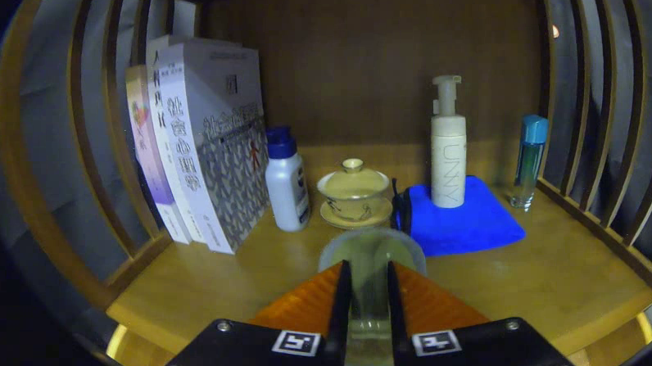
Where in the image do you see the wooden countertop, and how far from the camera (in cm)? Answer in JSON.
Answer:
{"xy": [557, 281], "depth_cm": 16.5}

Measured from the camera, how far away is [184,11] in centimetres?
27.9

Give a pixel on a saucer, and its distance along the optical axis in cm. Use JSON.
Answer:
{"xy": [356, 222], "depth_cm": 30.0}

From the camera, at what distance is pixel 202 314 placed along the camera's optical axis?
19.8 cm

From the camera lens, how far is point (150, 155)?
0.801 feet

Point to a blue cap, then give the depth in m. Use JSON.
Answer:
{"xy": [536, 130], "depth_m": 0.239}

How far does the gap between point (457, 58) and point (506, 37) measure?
93mm

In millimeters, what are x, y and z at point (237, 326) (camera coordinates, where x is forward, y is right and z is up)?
(79, -34, -59)

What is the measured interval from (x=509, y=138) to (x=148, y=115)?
0.48m

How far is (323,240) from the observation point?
0.990 feet

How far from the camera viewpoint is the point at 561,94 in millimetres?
246

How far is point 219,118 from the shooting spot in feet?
0.85

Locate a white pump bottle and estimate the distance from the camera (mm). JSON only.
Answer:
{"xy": [448, 146], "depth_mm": 277}

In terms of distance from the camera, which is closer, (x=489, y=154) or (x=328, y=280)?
(x=328, y=280)

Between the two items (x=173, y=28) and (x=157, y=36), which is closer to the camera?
(x=157, y=36)

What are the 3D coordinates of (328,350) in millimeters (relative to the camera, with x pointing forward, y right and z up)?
(73, -2, -65)

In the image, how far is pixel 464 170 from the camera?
0.29m

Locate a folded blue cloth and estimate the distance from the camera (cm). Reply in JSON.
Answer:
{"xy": [467, 223], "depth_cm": 26.0}

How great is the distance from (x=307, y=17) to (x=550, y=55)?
358mm

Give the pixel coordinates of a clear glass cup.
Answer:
(370, 252)

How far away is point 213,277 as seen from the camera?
24.7 centimetres

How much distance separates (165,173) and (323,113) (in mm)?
232

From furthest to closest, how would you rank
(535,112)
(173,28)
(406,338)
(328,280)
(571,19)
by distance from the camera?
1. (535,112)
2. (173,28)
3. (571,19)
4. (328,280)
5. (406,338)
